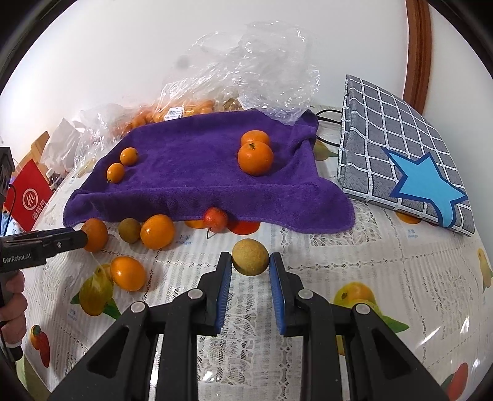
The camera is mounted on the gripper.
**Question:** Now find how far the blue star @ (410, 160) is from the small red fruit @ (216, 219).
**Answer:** 29 cm

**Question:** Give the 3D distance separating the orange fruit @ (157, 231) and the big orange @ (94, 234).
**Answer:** 9 cm

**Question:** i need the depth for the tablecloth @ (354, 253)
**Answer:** 15 cm

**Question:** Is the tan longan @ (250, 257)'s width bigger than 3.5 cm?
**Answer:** No

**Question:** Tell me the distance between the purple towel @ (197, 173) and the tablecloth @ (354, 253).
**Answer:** 21 cm

